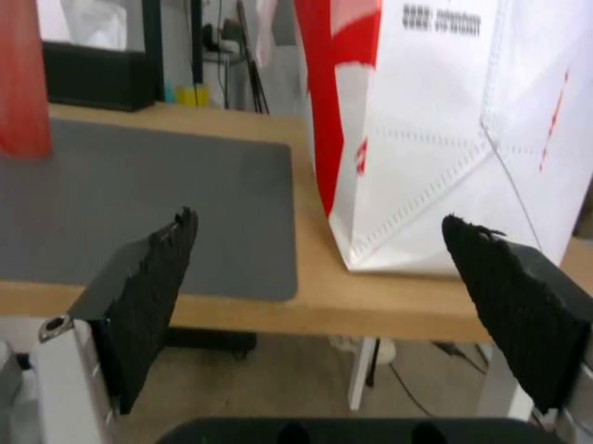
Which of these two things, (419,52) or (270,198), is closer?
(419,52)

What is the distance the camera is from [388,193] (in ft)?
0.814

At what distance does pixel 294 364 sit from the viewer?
1.211 m

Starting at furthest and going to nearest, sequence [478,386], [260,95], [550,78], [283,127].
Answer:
[260,95] > [478,386] > [283,127] > [550,78]

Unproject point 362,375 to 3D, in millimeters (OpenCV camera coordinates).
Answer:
(243, 431, 1109)

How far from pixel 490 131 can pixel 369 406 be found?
3.576 ft

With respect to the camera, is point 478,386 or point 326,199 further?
point 478,386

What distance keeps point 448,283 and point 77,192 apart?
39.5 centimetres

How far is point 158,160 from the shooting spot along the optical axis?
44.2 cm

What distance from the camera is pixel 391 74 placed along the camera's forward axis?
8.99 inches

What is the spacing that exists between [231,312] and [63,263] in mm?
142

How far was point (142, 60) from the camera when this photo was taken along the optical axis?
693mm

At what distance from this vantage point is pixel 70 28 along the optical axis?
2.125 ft

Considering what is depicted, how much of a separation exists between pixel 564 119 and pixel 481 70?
0.239 feet

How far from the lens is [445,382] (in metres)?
1.276

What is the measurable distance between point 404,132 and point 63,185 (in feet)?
1.218

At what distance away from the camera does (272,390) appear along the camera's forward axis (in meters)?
1.103

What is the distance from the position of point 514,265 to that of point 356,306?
0.152m

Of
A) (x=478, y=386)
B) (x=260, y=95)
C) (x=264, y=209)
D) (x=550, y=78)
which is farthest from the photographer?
(x=260, y=95)

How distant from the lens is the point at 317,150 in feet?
0.983

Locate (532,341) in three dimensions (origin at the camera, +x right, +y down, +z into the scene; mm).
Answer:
(67, 25, 84)

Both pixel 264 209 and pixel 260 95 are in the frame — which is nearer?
pixel 264 209

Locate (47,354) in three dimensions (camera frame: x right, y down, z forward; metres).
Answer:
(-0.053, 0.021, 0.064)
